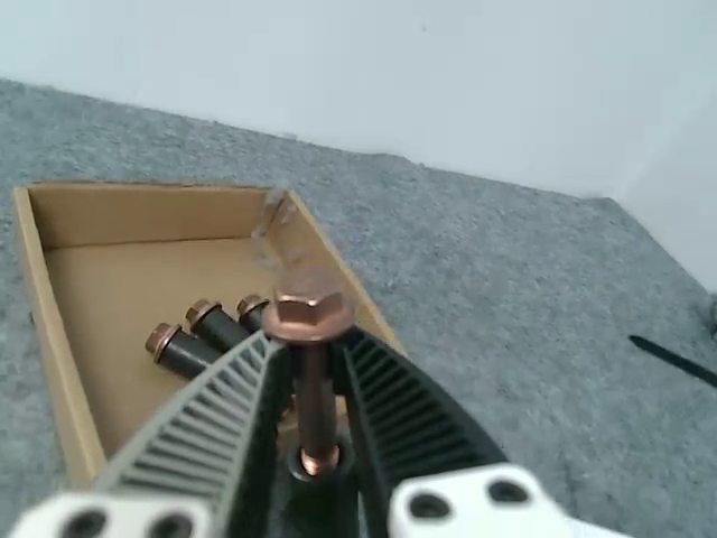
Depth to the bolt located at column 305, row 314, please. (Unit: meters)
The depth of the bolt located at column 305, row 314 is 0.119 metres.

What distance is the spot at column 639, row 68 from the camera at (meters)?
The camera is separated from the spot at column 639, row 68 by 0.626 metres.

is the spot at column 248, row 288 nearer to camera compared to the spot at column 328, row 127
yes

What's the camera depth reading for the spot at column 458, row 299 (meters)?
The distance from the camera to the spot at column 458, row 299 is 0.437 metres.

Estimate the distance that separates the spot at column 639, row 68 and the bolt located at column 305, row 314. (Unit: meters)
The vector from the spot at column 639, row 68 to the bolt located at column 305, row 314 has a length of 0.675 metres.

